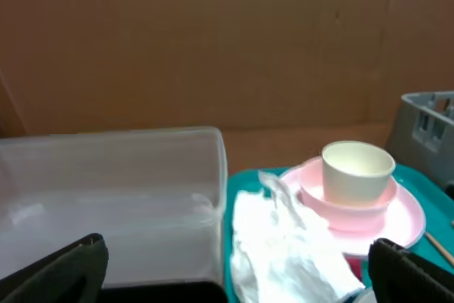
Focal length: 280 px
Suppose a robot must pull the dish rack at (450,134), not push it, so it lines up with the image centre. Which side of the dish rack at (450,134) should the gripper hold, left or right?
left

Suppose the pink plate at (402,228) gets flicked horizontally so it leaves the picture as soon as possible. Does it go right or left?
right

